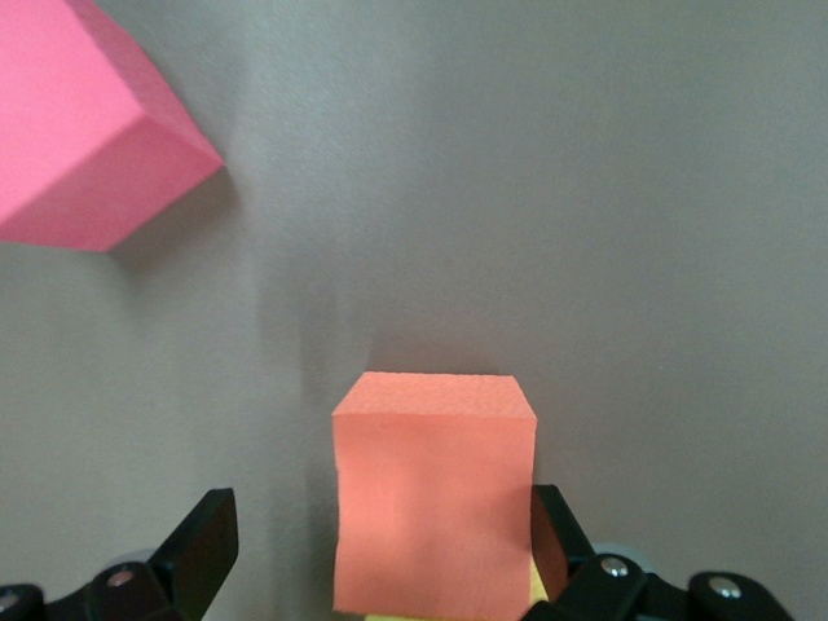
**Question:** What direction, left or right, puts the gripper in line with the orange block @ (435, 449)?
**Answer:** right

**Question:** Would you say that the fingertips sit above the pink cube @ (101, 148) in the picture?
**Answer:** no

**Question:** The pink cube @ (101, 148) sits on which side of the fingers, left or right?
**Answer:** left

